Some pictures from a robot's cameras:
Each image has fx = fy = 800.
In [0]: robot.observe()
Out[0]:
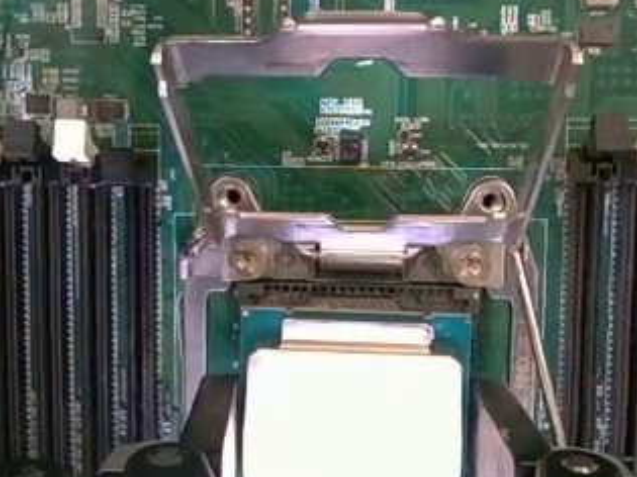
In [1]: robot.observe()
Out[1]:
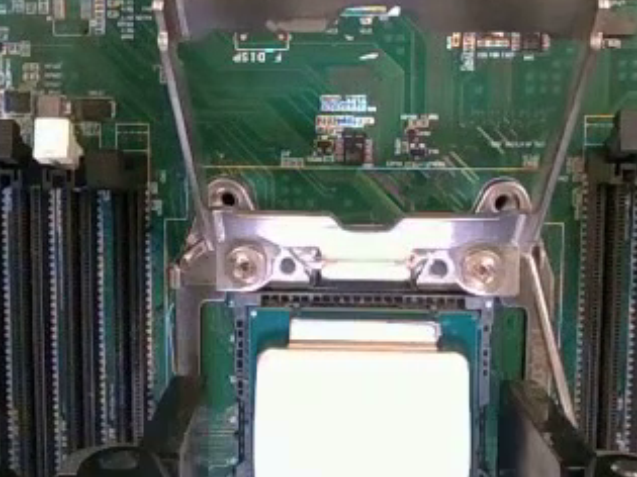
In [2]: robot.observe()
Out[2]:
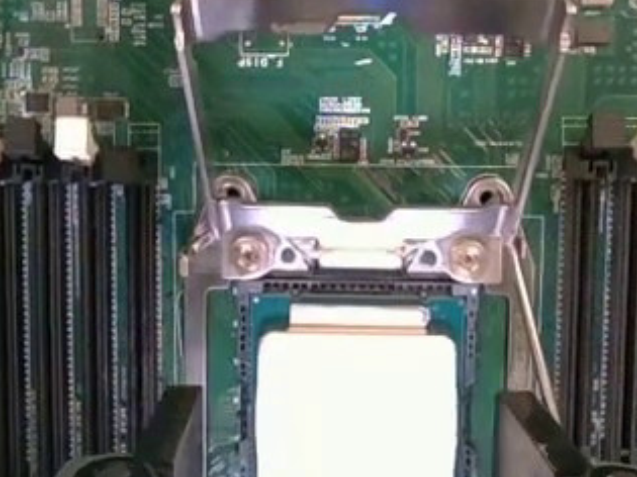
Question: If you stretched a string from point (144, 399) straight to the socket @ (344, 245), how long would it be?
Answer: Estimated: 5.7cm.

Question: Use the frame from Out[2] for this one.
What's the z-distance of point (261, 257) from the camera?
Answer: I'd estimate 17.0cm.

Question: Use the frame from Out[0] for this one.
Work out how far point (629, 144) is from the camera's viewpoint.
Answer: About 15.3cm.

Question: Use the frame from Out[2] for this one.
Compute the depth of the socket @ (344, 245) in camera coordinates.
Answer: Depth: 17.0cm.

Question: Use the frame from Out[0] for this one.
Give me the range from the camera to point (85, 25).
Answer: About 17.0cm from the camera.

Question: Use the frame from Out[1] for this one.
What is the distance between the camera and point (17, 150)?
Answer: 14.6cm or so.

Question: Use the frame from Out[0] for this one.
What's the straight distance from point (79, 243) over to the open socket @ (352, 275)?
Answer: Around 6.0cm.

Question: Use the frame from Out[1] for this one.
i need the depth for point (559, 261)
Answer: The camera is 16.1cm from point (559, 261).

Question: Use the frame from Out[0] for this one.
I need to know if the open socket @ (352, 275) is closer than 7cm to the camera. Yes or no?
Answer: No.

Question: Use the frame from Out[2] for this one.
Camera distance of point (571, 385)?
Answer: 17.5cm, roughly.

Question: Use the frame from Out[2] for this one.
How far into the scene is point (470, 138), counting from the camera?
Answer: Roughly 17.2cm from the viewpoint.

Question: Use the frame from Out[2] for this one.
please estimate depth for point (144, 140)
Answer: Roughly 17.4cm.

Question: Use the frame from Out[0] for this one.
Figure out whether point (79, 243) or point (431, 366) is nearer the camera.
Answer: It looks like point (431, 366) is nearer.

